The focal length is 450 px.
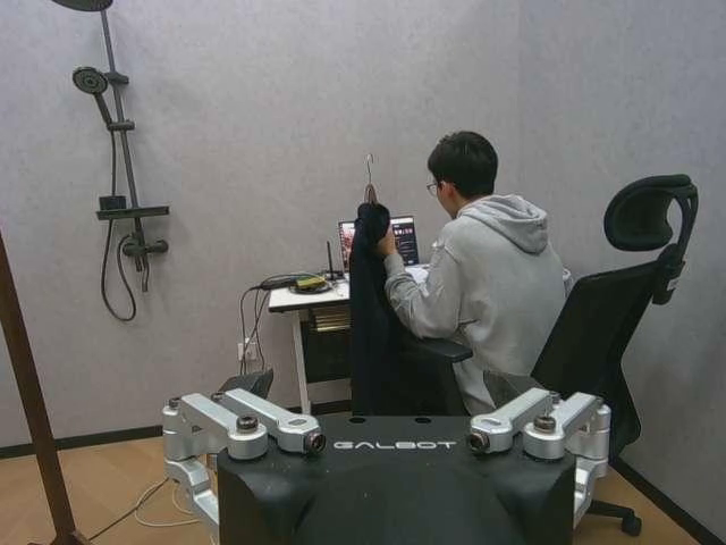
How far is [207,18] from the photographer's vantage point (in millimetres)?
1900

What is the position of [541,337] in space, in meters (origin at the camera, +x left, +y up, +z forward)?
(-0.494, -0.167, 1.201)

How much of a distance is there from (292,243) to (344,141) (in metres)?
0.540

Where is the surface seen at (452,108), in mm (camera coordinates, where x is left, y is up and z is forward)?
(-447, 803, 2128)

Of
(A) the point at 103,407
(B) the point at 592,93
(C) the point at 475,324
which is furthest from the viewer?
(A) the point at 103,407

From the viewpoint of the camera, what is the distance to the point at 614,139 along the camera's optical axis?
157.9 centimetres

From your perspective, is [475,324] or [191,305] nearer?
[475,324]

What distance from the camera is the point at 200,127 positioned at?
197.9 centimetres

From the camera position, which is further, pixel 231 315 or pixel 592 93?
pixel 231 315

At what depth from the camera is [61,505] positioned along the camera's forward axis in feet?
4.491

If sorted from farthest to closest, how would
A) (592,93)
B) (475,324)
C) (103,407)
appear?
(103,407) → (592,93) → (475,324)

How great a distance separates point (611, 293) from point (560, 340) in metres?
0.161

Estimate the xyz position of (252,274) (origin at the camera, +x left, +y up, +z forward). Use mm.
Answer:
(509, 9, 2137)

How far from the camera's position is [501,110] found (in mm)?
2165

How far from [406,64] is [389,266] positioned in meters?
1.201

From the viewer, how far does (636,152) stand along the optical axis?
148.9 centimetres

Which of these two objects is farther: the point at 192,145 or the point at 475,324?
the point at 192,145

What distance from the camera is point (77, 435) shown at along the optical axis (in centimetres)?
215.8

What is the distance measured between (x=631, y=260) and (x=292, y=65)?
1.594m

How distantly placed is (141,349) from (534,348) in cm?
178.5

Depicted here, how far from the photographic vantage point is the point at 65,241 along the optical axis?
1.983m

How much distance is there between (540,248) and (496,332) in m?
0.265

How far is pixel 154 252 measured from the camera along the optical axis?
204.8cm
